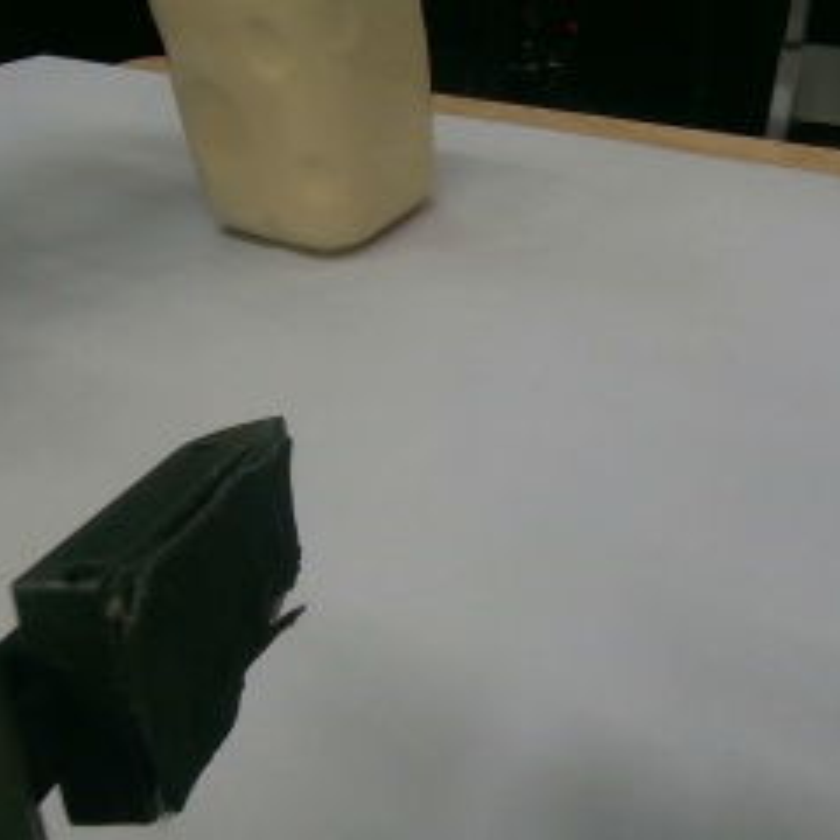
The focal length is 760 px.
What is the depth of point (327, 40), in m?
0.265
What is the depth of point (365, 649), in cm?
17.1
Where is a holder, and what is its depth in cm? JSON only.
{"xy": [302, 120], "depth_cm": 27.8}
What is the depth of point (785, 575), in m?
0.185
